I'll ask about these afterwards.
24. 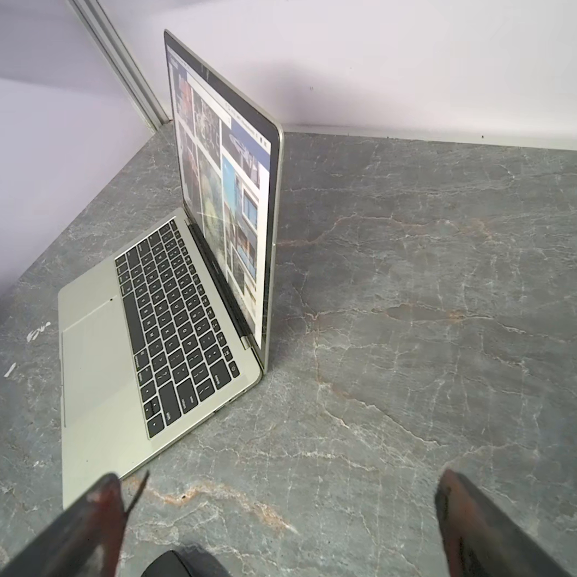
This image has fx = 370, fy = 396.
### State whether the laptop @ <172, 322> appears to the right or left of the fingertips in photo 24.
Left

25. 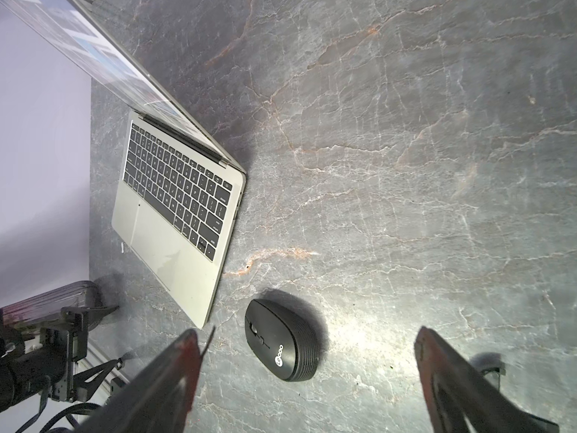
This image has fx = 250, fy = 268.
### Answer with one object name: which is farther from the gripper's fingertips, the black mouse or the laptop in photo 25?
The laptop

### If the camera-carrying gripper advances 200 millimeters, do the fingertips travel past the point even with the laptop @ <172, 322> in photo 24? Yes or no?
No

